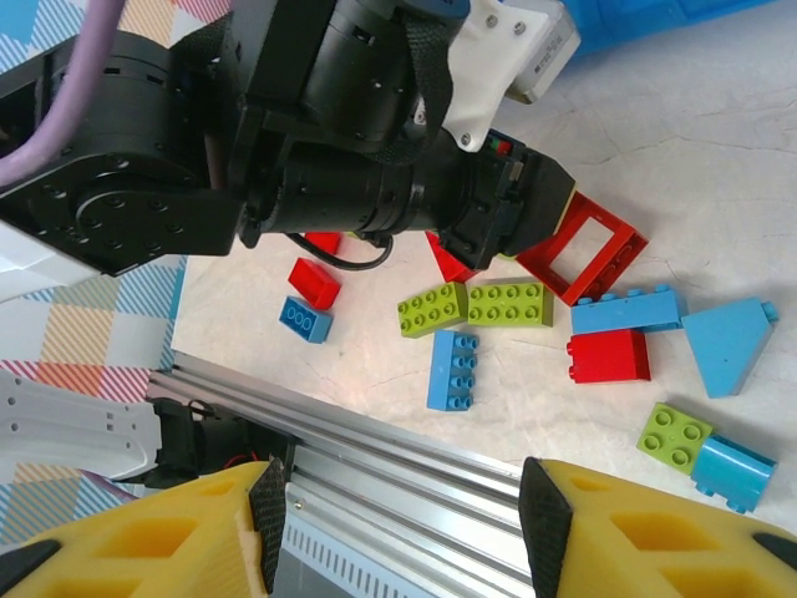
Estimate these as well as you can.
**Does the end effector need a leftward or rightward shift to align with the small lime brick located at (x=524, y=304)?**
right

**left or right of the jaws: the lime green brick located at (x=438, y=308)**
right

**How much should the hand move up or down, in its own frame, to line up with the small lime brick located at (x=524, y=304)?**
down by 9.0 cm

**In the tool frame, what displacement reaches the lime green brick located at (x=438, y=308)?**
right by 3.6 cm / down by 11.7 cm / forward by 30.2 cm

